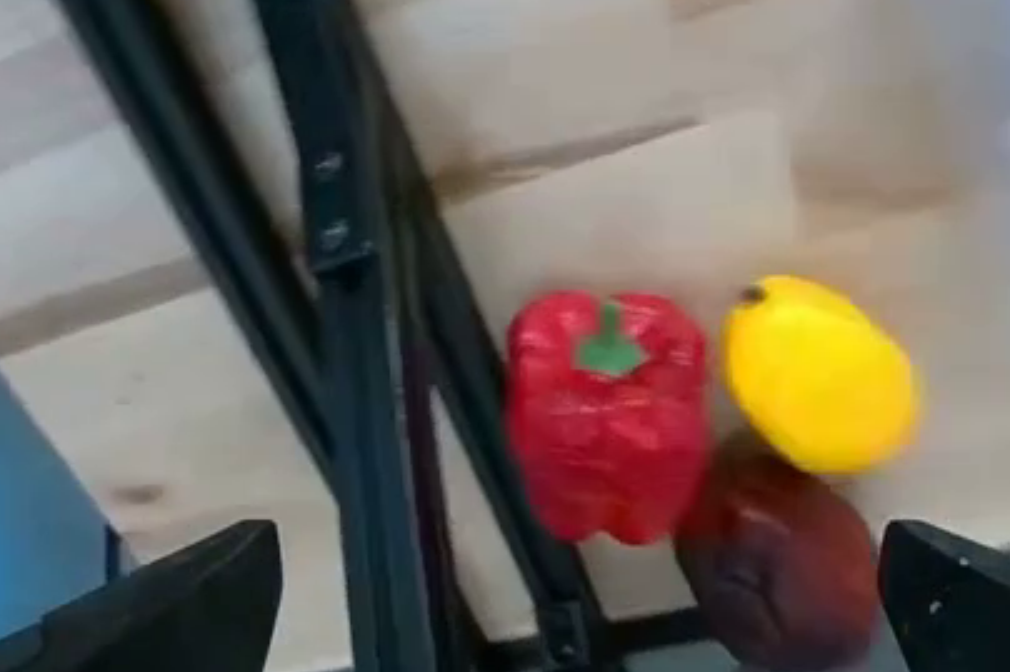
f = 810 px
**Question:** For someone behind the camera facing the same way, is the yellow lemon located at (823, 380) on their right-hand side?
**Answer:** Yes

**Question:** Which direction, right or left, must x grow across the image so that the bright red pepper located at (606, 418) gets a smaller x than the yellow lemon?
**Answer:** Right

